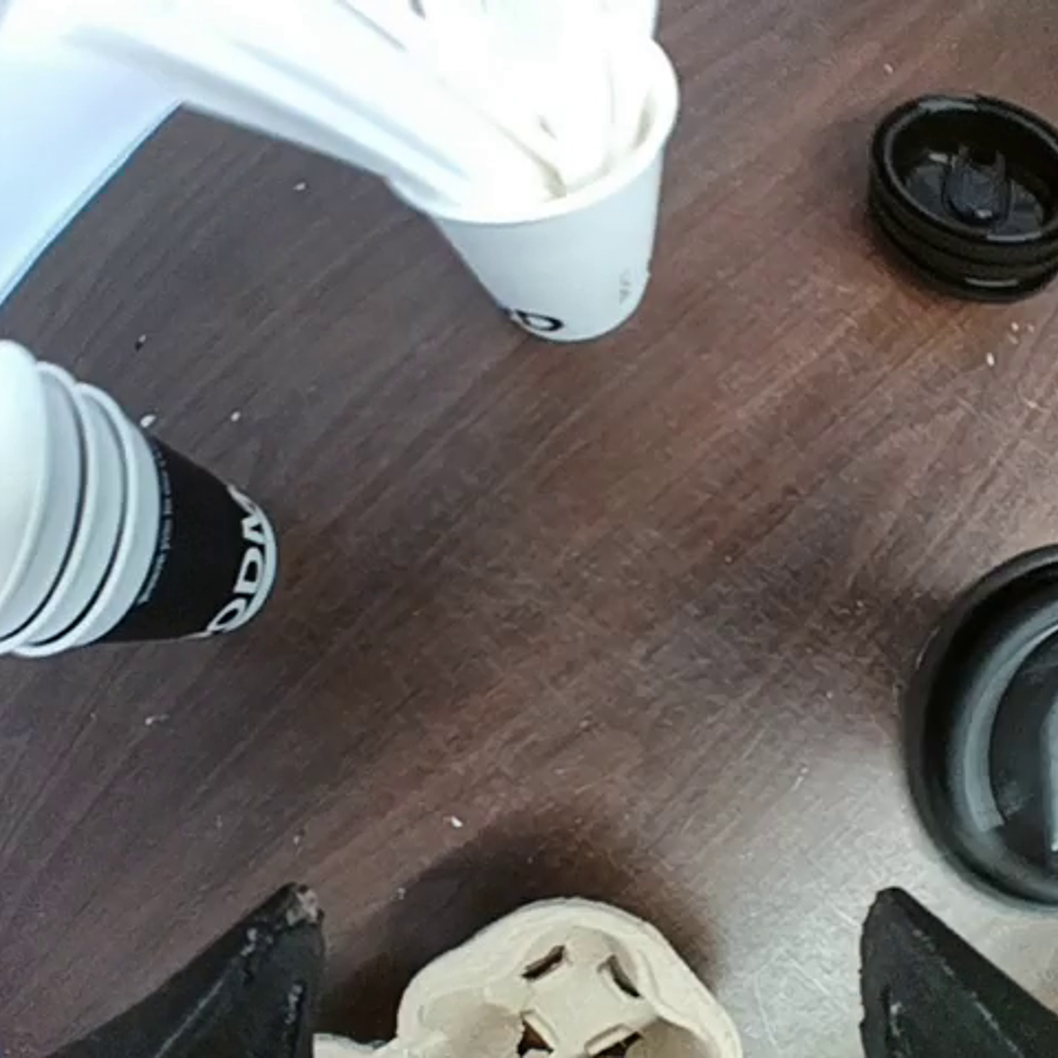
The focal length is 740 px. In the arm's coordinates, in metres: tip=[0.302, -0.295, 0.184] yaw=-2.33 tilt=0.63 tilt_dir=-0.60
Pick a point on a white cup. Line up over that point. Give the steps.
White cup: at (563, 263)
Going straight down, the gripper lands at: (647, 787)
Gap right in the image ≈ -0.020 m
Gap up in the image ≈ 0.160 m
Image right, in the arm's axes = (cos(yaw), sin(yaw)) = (cos(-2.33), sin(-2.33)) = (-0.688, -0.725)
Image up, in the arm's axes = (-sin(yaw), cos(yaw)) = (0.725, -0.688)
Move = gap right · image right + gap up · image up = -0.020 · (-0.688, -0.725) + 0.160 · (0.725, -0.688) = (0.130, -0.096) m
Target = tip + move = (0.302, -0.295) + (0.130, -0.096) = (0.432, -0.391) m
Distance to move = √(0.130² + (-0.096)²) = 0.162 m
Lined up to begin with (within 0.02 m)? 0.162 ≥ 0.02, so no
